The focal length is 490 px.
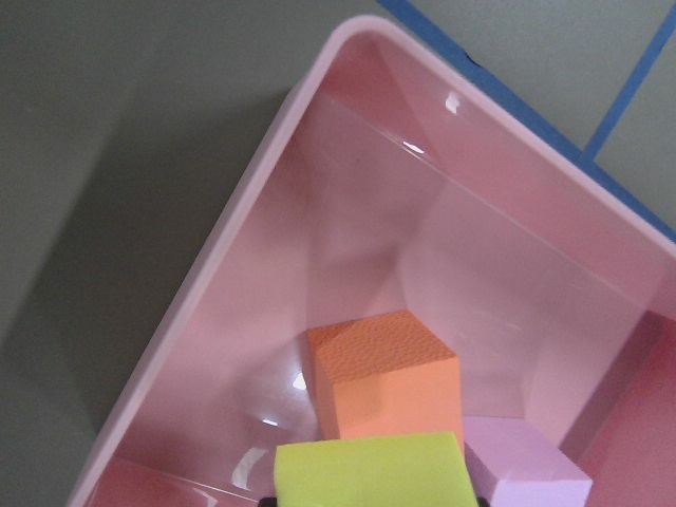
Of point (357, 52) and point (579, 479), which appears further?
point (579, 479)

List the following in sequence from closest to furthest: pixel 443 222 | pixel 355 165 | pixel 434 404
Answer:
pixel 434 404, pixel 355 165, pixel 443 222

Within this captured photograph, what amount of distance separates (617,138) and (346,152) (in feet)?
0.56

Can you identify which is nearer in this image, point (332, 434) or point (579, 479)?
point (332, 434)

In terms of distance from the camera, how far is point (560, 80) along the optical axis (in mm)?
275

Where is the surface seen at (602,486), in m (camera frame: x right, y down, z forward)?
(0.182, 0.159, 0.335)

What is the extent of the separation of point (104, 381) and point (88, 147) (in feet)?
0.39

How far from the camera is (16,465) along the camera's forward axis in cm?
25.4

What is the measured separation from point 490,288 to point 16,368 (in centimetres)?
26.0

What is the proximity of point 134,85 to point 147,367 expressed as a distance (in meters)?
0.14

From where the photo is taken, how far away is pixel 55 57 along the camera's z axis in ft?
0.70

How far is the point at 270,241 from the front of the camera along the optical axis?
25.6 cm

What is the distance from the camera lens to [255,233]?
0.829 ft

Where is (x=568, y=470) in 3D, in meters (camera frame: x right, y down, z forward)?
(0.130, 0.122, 0.276)

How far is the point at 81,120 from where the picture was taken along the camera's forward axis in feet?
0.73

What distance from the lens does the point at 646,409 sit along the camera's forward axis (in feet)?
1.09

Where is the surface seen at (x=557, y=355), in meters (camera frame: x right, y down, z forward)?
(0.145, 0.066, 0.324)

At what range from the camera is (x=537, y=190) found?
0.744ft

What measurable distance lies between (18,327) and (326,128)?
7.09 inches

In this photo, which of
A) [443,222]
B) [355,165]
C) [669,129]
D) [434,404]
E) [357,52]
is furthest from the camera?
[669,129]

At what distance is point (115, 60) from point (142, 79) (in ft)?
0.04

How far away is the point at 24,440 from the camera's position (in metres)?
0.25
